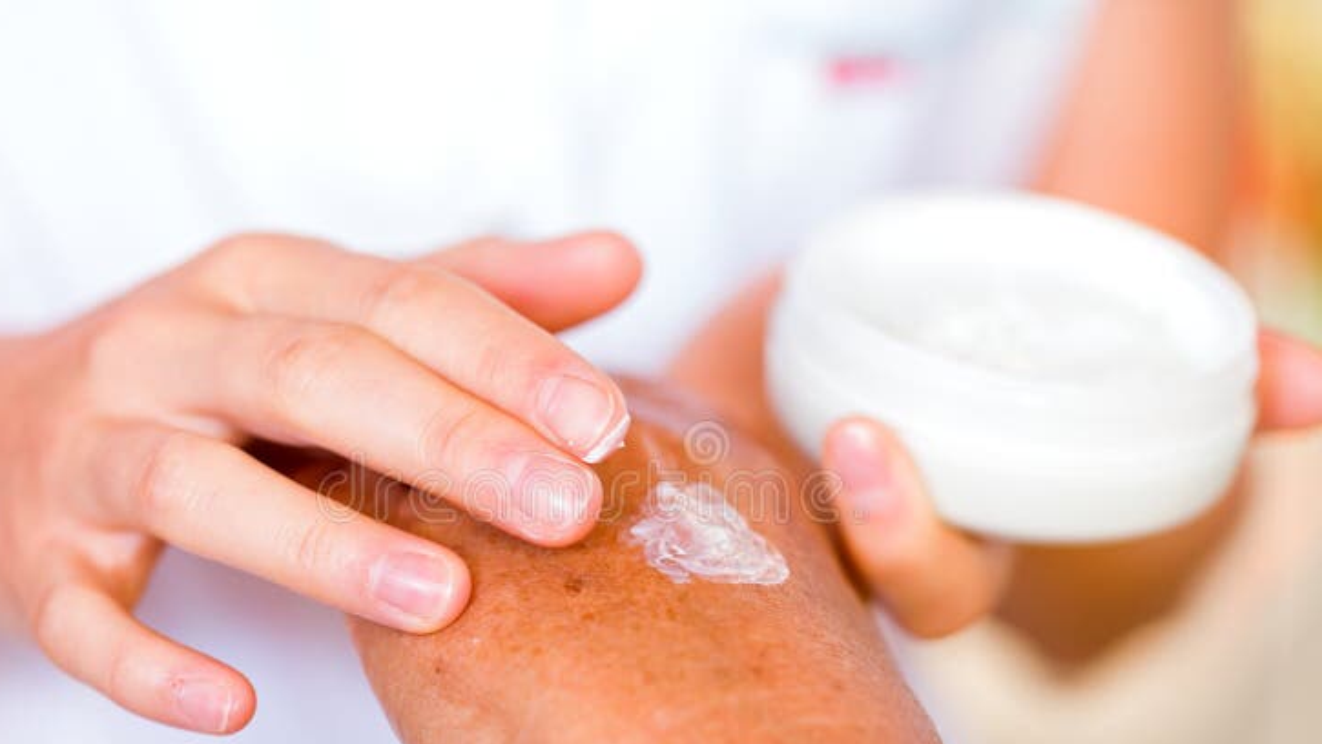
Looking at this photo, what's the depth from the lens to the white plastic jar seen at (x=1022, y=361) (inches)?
14.9
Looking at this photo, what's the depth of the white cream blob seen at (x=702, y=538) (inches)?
13.6
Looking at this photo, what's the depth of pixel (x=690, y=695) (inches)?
12.1
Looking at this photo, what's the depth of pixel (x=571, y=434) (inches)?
13.1
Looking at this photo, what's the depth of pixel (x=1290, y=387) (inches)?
15.7
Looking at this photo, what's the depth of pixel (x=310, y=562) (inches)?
13.3
